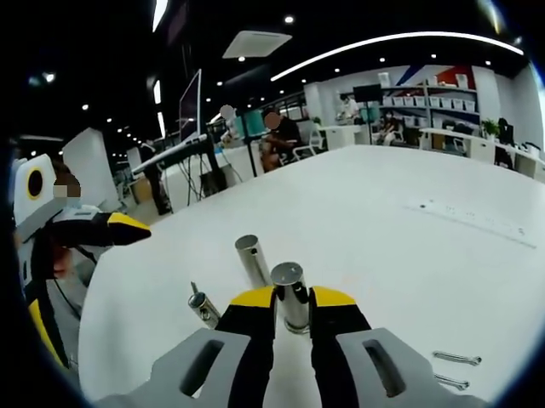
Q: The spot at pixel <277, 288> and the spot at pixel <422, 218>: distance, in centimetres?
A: 23.7
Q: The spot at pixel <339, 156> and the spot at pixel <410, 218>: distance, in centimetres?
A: 48.3
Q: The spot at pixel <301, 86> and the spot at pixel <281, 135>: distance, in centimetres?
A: 447.6
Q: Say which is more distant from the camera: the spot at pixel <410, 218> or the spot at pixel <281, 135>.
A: spot at pixel <281, 135>
